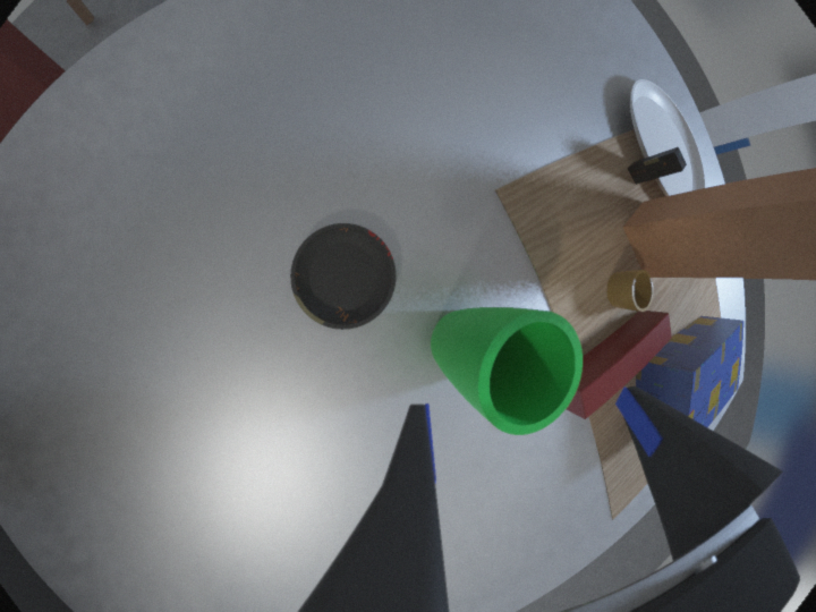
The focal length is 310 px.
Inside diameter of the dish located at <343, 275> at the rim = 0.050 m
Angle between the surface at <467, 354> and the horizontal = 89 deg
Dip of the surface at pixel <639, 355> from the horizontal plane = 0 deg
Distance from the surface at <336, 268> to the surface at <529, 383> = 0.115 m
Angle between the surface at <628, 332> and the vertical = 0 deg
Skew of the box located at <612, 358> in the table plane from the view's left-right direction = 24 deg
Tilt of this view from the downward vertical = 13 deg
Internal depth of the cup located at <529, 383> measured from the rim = 0.068 m
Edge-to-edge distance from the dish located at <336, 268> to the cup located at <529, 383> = 0.030 m
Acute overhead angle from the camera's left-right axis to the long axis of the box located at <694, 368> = 13 deg
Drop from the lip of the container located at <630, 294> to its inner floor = 0.020 m
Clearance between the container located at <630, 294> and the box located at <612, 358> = 0.014 m
